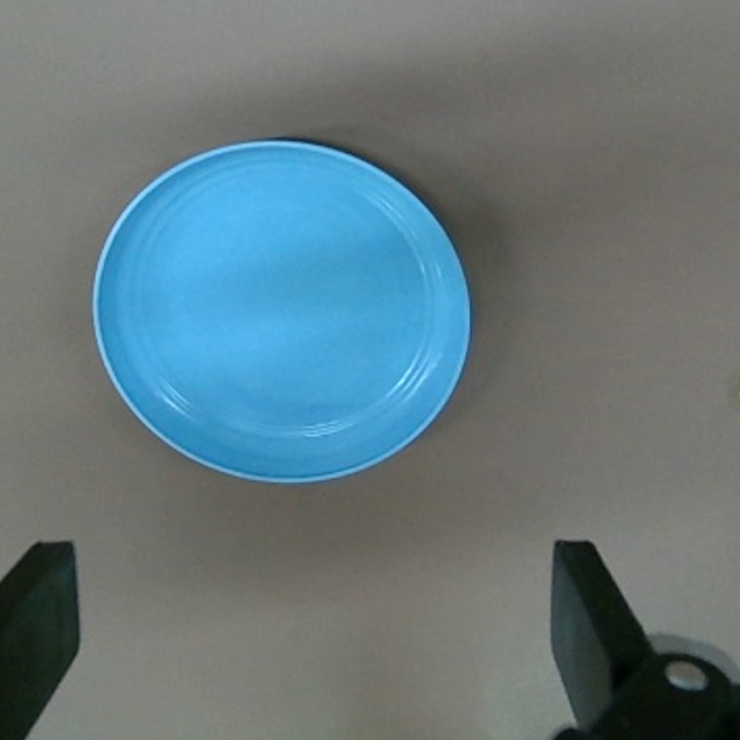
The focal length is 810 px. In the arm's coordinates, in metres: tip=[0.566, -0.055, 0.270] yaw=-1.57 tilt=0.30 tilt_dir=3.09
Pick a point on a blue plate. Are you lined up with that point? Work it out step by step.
Blue plate: pixel (281, 292)
Spot straight below the gripper: (354, 181)
Offset right in the picture ≈ -0.041 m
Offset up in the picture ≈ -0.063 m
Picture right, in the arm's axes = (cos(yaw), sin(yaw)) = (cos(-1.57), sin(-1.57)) = (0.001, -1.000)
Picture up, in the arm's axes = (-sin(yaw), cos(yaw)) = (1.000, 0.001)
Move = offset right × picture right + offset up × picture up = -0.041 × (0.001, -1.000) + (-0.063) × (1.000, 0.001) = (-0.063, 0.041) m
Target = tip + move = (0.566, -0.055) + (-0.063, 0.041) = (0.503, -0.014) m
Length of the move = √((-0.063)² + 0.041²) = 0.075 m
Lined up (within 0.02 m)? 0.075 ≥ 0.02, so no
